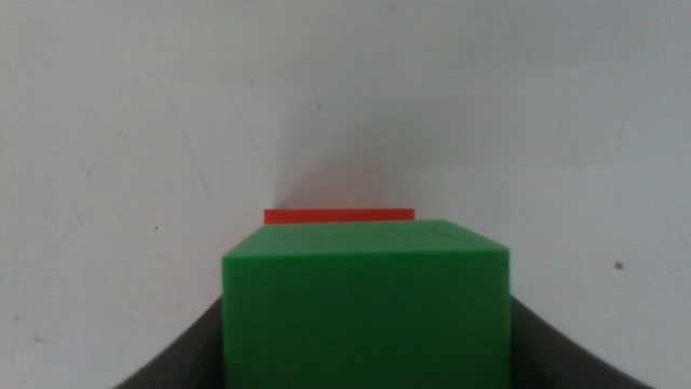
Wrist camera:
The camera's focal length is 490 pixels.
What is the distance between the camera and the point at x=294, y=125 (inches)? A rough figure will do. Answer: I'd estimate 8 in.
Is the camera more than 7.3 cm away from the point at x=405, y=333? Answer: yes
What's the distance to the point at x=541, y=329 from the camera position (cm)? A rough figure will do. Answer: Around 9 cm.
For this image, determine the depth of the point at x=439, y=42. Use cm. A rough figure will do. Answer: 21 cm, roughly.
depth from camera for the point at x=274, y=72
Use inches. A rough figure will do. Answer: Looks like 8 in.
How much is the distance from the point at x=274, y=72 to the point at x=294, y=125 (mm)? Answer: Best guess: 23 mm.
